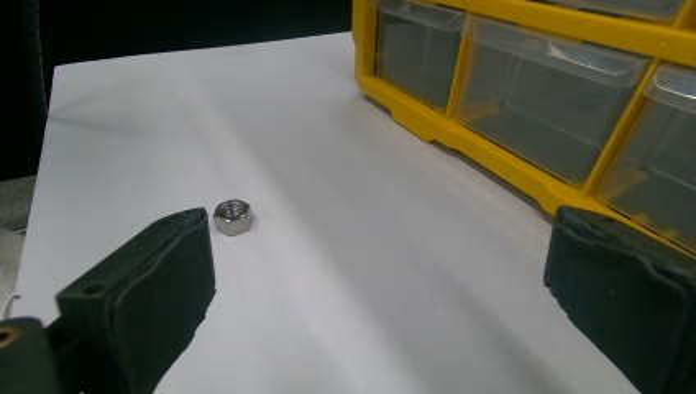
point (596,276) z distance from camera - 2.9 in.
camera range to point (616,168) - 7.8 in.
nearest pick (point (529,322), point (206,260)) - Point (206,260).
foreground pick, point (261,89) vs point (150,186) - Point (150,186).
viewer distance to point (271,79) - 17.3 in.
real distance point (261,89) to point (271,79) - 1.3 in.
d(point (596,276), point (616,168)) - 6.4 in.
